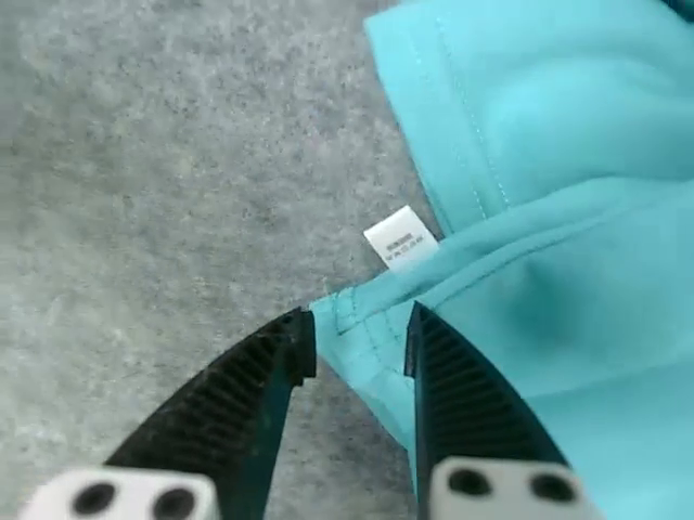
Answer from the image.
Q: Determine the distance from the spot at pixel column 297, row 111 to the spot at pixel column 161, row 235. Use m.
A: About 0.059 m
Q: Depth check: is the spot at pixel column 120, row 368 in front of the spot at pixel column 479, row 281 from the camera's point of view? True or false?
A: False
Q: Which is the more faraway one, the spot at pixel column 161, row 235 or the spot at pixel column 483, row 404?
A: The spot at pixel column 161, row 235
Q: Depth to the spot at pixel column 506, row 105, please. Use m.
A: About 0.133 m
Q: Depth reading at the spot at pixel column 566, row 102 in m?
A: About 0.131 m
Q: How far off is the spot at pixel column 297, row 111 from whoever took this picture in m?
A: About 0.136 m
